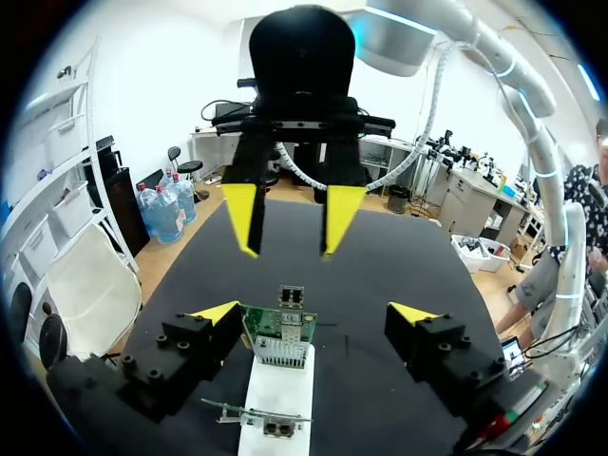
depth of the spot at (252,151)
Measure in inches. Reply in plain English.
The spot at (252,151) has a depth from the camera of 5.0 in.

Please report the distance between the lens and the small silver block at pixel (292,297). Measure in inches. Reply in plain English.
The small silver block at pixel (292,297) lies at roughly 5.3 in from the camera.

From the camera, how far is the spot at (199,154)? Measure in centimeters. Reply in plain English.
In this image, the depth of the spot at (199,154) is roughly 238.0 cm.

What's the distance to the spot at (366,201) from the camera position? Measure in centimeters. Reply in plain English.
From the lens, the spot at (366,201) is about 235.4 cm away.

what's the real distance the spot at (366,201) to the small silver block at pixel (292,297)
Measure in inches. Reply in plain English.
The estimated distance from the small silver block at pixel (292,297) to the spot at (366,201) is 92.6 in.

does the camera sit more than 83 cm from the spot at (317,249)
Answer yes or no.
no

